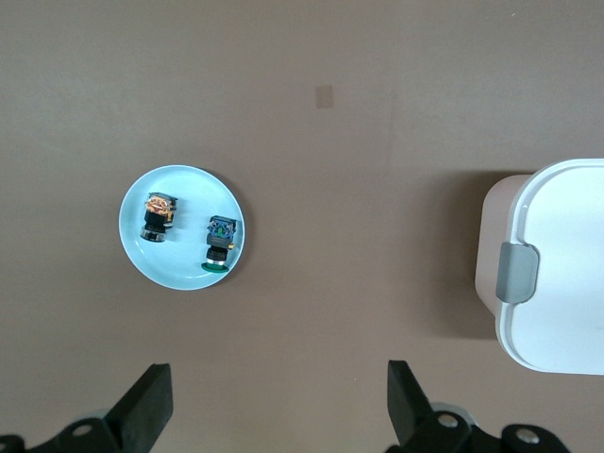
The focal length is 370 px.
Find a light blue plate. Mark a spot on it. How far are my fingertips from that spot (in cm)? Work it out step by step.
Where the fingertips would meet: pixel (282, 368), depth ≈ 16.4 cm
Light blue plate: pixel (173, 261), depth ≈ 55.7 cm
Ahead = object depth − fingertip depth = 55.7 − 16.4 = 39.3 cm
Right of the fingertips ≈ -19.1 cm
Down from the fingertips ≈ -1.4 cm
Straight-line distance = √(ahead² + right² + down²) = √(39.3² + (-19.1)² + (-1.4)²) = 43.7 cm
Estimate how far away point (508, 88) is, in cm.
48.9
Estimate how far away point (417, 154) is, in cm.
51.2
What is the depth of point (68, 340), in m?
0.59
